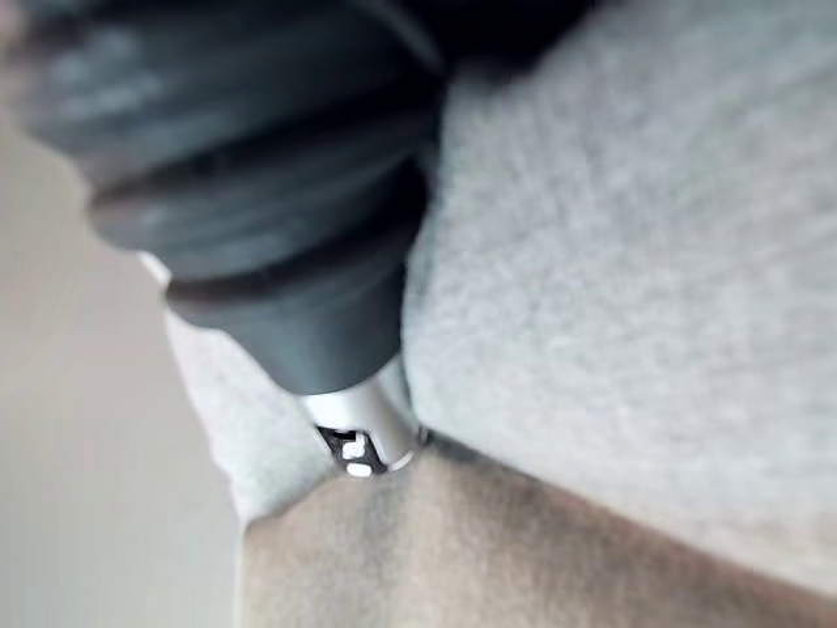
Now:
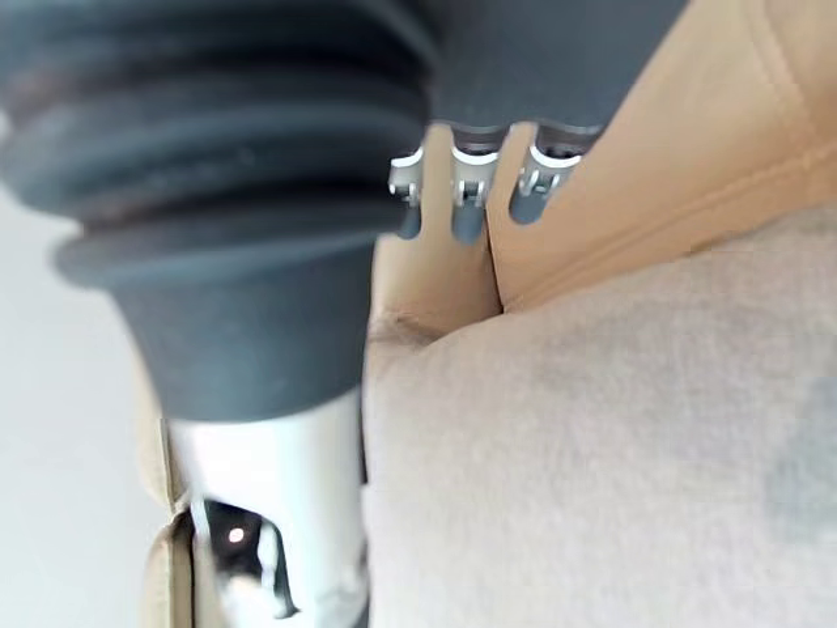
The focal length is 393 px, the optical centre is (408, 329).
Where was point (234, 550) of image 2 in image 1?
moved
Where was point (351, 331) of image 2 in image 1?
on the gripper
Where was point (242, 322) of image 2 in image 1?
moved
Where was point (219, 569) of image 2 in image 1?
moved
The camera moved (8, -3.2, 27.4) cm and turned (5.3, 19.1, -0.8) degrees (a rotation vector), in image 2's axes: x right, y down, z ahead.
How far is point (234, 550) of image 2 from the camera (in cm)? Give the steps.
In image 1: it moved, so can't triangulate
Depth by eye ≈ 9.7 cm
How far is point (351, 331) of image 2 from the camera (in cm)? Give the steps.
In image 1: it moves with the camera, so can't triangulate
Depth by eye ≈ 7.7 cm
